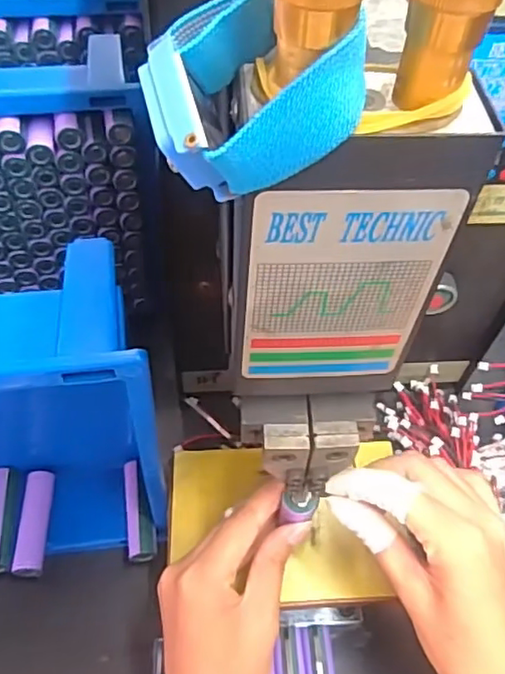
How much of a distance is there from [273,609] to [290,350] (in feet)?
0.50

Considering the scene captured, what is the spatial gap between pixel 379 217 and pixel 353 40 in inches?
2.02

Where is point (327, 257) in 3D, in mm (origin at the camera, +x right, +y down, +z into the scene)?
(24, -25, 192)

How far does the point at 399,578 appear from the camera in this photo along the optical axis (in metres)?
0.29

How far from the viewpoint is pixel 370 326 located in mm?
225

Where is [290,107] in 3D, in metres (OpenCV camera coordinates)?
(0.009, -0.056, 0.149)

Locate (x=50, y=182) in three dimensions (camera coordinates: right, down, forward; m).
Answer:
(-0.137, -0.106, 0.417)

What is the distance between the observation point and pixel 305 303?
0.21m

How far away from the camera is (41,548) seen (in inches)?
15.86

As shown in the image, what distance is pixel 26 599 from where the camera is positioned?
1.333ft

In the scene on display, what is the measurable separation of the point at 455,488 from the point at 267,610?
0.11m

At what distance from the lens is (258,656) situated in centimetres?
29.9

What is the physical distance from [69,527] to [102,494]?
0.102ft

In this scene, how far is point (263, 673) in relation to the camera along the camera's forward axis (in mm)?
299

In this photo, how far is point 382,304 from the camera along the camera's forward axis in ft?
0.70

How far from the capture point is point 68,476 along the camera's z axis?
0.44 m
